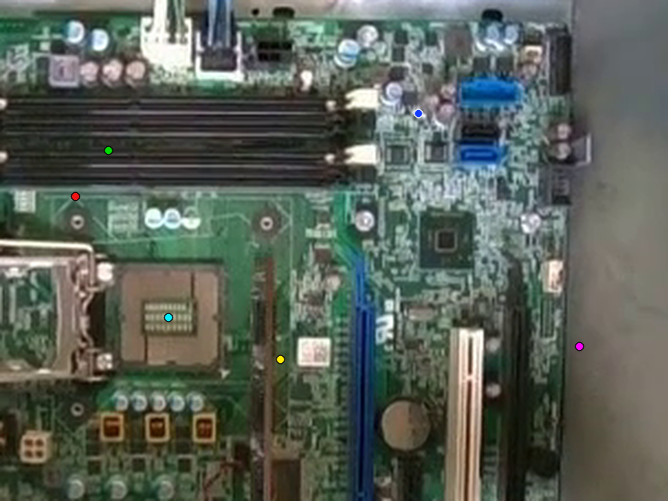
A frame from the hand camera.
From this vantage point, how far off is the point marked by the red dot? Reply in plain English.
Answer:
The distance between the lens and the point marked by the red dot is 0.336 metres.
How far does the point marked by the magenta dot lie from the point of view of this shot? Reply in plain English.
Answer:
In camera coordinates, the point marked by the magenta dot has a depth of 0.355 metres.
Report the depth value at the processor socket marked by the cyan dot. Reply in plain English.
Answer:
The camera sees the processor socket marked by the cyan dot at a depth of 0.339 metres.
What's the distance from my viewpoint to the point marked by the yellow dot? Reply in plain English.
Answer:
The point marked by the yellow dot is at a depth of 0.346 metres.
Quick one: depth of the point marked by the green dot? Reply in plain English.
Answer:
Looking through the camera, the point marked by the green dot is about 0.333 metres away.
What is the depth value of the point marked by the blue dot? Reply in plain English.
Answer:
The distance between the camera and the point marked by the blue dot comes out to 0.356 metres.
